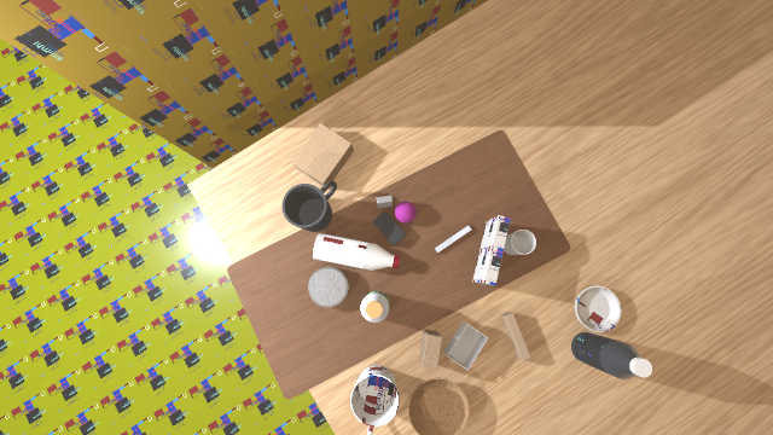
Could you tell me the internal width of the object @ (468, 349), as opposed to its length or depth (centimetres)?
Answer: 4.7
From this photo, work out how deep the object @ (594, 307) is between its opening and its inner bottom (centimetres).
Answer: 1.8
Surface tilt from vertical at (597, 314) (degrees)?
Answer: 90
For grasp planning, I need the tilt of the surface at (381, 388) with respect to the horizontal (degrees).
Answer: 0
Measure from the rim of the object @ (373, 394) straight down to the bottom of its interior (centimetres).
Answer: 10.5
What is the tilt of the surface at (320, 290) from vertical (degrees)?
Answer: 90
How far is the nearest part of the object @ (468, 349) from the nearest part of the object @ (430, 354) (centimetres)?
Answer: 1.9
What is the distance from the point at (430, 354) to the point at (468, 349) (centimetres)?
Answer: 11.8
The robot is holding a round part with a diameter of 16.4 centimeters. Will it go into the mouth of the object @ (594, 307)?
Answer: No.
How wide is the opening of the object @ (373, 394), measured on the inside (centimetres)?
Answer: 8.7
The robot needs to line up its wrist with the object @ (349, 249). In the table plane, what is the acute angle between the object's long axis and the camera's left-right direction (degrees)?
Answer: 11
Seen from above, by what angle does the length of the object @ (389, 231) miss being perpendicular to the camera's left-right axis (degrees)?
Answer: 40
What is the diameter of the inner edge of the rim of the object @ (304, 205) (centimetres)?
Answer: 7.8
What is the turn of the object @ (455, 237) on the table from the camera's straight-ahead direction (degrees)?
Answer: 57
